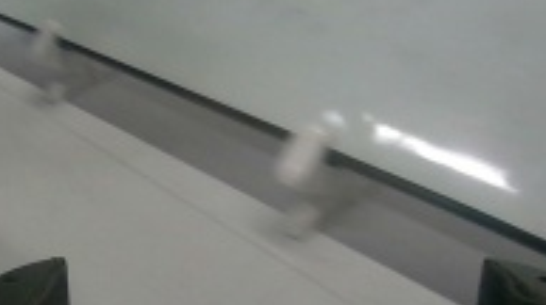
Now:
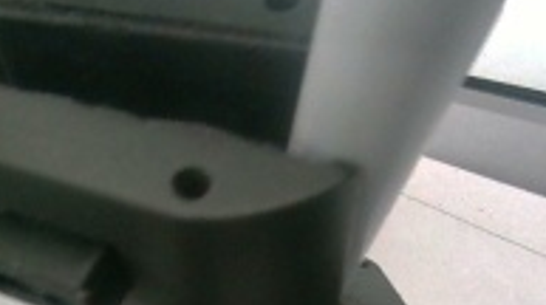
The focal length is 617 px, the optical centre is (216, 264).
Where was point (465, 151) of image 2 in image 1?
[180, 147]
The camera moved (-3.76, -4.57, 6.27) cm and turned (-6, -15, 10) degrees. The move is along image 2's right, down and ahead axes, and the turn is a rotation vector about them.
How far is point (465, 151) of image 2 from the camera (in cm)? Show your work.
Same point in image 1: (180, 147)
Lens distortion: small
Corrected for the turn = (180, 147) rotated by (6, 15, -10) degrees = (317, 70)
Disparity in x = 317 - 465 = -148 px
Pixels from centre = 317 - 216 = 101 px
Depth = (focal length * move right - pixels from centre * move ahead) / disparity = (617 * (-3.76) - 101 * 6.27) / (-148) = (-2319.92 - 633.27) / (-148) = -2953.19 / (-148) = 20.0 cm
